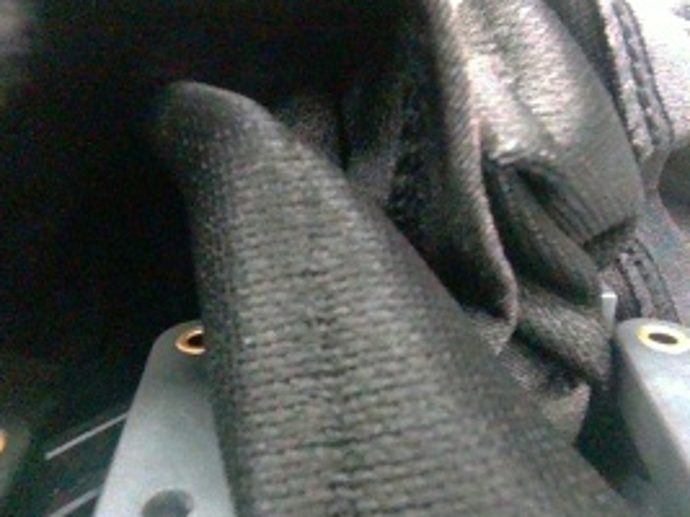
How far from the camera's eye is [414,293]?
0.07 m

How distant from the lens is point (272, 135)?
7.9cm

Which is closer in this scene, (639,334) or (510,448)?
(510,448)

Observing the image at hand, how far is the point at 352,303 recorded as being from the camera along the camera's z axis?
0.07 meters

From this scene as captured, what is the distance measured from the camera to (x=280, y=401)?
0.06m

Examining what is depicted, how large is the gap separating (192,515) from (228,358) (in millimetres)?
17

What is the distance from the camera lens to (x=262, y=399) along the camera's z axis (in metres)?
0.06

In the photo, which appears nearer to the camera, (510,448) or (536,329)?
(510,448)

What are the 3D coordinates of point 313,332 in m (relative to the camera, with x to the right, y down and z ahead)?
(-0.004, 0.009, 0.065)

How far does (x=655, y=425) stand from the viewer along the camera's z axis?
0.216 feet

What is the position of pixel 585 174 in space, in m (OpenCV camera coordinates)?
(0.038, -0.013, 0.088)

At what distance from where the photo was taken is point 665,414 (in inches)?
2.56

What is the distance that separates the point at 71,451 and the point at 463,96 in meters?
0.07

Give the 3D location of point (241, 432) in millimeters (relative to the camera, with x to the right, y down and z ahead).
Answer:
(-11, 19, 60)

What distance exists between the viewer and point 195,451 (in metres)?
0.06

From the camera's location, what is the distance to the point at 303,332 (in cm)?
6.5

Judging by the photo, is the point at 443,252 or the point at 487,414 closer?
the point at 487,414

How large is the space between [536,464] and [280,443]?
0.087 feet
